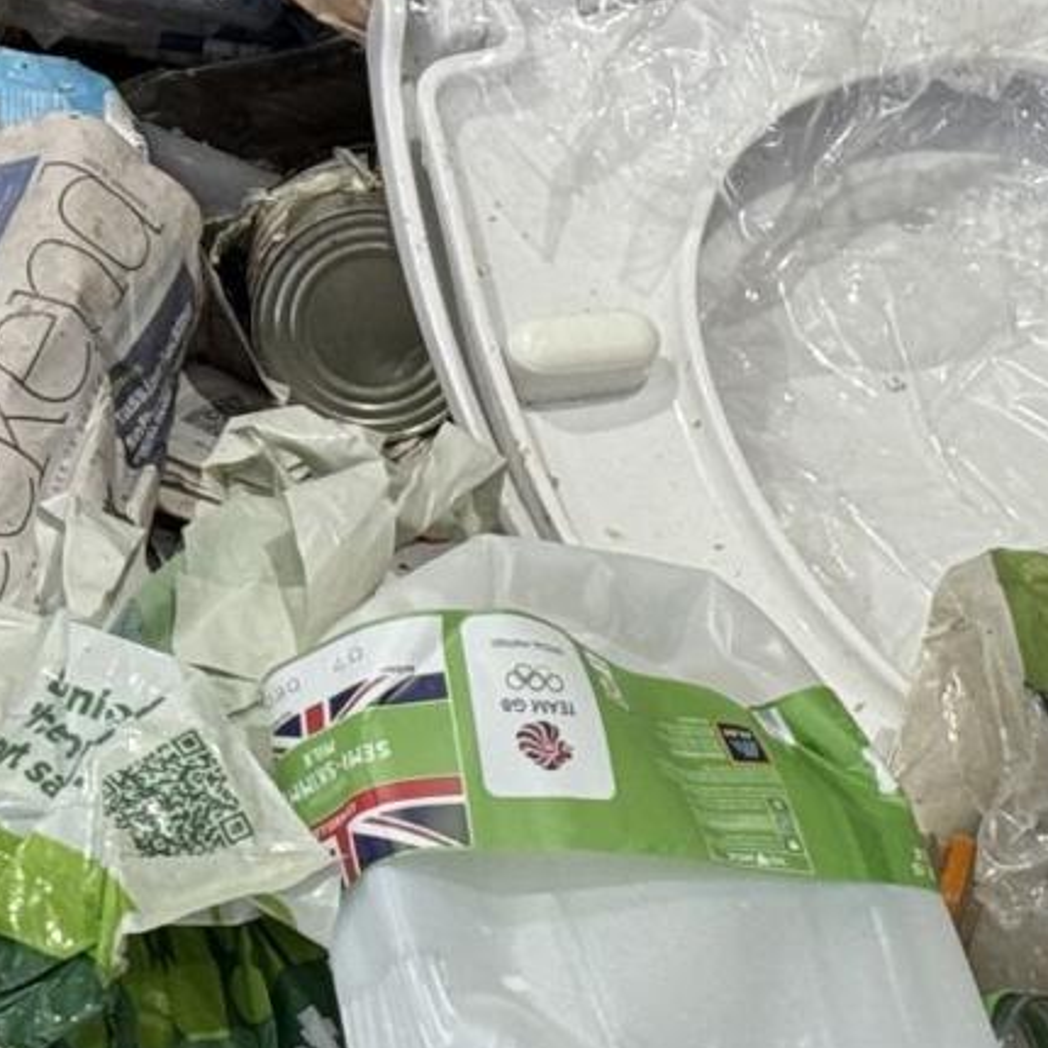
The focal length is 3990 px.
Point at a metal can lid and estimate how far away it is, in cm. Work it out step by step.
Location: (342, 315)
Endpoints: (293, 208), (396, 435)
Span in pixels = sqrt((396 - 293)^2 + (435 - 208)^2) = 249 px
Actual span ≈ 7.6 cm
Depth = focal length * actual span / span in pixels = 3990 * 7.6 / 249 = 121.8 cm
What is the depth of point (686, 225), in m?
1.154
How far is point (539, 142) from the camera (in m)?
1.152
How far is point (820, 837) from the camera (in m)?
1.021
